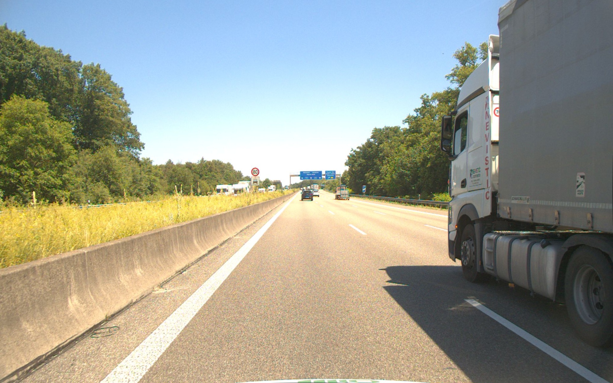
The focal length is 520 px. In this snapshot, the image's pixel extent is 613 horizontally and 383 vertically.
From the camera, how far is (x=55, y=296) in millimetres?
5059

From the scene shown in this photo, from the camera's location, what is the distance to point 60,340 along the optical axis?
4855mm

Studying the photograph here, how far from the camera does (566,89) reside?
19.1ft

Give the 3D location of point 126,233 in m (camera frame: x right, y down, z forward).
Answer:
(-2.97, 0.68, 8.27)

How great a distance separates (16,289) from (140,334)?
1.50 meters

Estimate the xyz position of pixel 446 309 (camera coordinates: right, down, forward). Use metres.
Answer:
(1.82, 1.56, 6.99)

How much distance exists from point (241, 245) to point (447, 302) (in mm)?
9054

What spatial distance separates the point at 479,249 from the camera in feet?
28.5

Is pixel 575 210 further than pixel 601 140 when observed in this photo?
Yes

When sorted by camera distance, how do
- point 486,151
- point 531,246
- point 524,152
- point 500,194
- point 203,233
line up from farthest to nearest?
point 203,233 > point 486,151 > point 500,194 > point 524,152 > point 531,246

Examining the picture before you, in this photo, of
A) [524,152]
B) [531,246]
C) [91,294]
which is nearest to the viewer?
[91,294]

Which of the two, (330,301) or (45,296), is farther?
(330,301)

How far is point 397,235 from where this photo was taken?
19590mm

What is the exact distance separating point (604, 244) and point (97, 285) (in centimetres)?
593

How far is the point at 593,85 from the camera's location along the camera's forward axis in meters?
5.29

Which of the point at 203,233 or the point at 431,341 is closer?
the point at 431,341

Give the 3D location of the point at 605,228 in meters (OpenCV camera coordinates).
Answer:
(2.87, 0.37, 5.02)

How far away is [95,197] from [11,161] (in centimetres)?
1113

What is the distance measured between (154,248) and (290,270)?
2907 millimetres

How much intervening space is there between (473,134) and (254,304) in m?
4.64

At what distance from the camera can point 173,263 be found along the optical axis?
9.54m

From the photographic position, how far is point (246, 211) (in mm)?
23830

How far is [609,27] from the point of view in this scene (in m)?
5.07
